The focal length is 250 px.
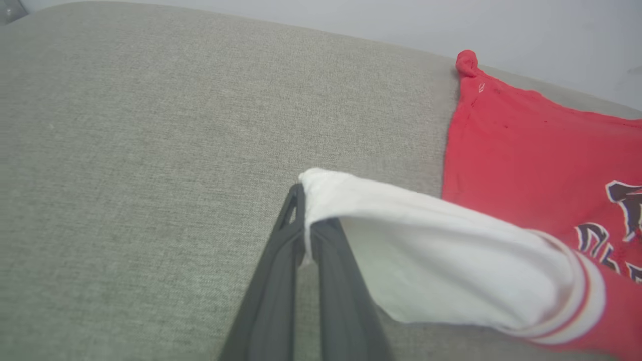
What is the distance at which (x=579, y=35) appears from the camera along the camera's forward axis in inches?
18.68

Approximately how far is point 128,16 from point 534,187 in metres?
0.474

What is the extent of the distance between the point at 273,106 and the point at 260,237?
0.115 meters

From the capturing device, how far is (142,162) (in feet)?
0.521

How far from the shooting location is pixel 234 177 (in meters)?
0.162

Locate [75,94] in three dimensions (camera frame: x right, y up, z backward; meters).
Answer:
(-0.197, 0.064, -0.187)

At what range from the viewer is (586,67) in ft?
1.727

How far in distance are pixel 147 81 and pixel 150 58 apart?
40 mm

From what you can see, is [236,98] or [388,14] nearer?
[236,98]

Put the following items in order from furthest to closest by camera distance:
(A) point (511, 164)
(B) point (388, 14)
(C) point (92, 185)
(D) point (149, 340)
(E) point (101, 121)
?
(B) point (388, 14) > (A) point (511, 164) > (E) point (101, 121) > (C) point (92, 185) > (D) point (149, 340)

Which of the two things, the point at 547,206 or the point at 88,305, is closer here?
the point at 88,305

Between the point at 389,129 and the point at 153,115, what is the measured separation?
191 millimetres

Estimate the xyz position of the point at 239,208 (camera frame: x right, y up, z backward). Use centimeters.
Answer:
(-4.9, -2.2, -15.0)

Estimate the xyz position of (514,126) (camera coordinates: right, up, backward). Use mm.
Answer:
(205, 49, -249)

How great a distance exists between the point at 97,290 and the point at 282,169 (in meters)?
0.119

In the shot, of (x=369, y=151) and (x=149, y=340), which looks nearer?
(x=149, y=340)

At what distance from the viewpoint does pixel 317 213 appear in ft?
0.268

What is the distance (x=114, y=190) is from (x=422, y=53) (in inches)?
14.87

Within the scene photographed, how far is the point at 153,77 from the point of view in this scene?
0.696 ft

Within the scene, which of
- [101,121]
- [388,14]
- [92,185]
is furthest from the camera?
[388,14]

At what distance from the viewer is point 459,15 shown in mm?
466

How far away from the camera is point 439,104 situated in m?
0.252

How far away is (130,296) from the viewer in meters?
0.118
